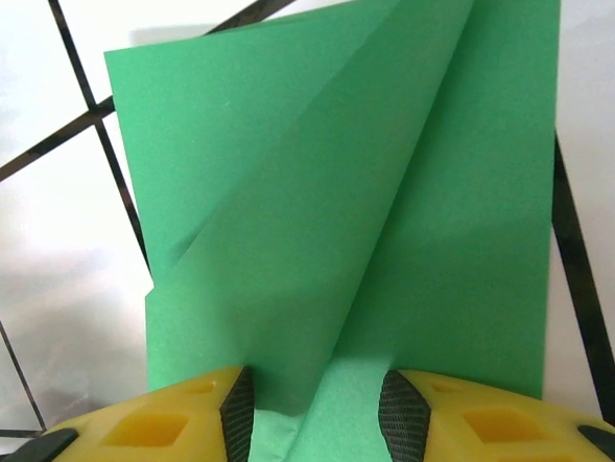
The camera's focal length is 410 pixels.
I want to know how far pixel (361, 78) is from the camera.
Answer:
2.9 inches.
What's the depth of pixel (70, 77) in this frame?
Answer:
4.4 inches.
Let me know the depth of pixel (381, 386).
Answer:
3.5 inches.
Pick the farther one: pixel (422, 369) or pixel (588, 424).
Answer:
Pixel (422, 369).
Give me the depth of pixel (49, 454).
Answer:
2.3 inches.
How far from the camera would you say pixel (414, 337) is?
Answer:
3.2 inches.
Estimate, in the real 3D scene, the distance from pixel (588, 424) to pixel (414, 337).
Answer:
1.2 inches.
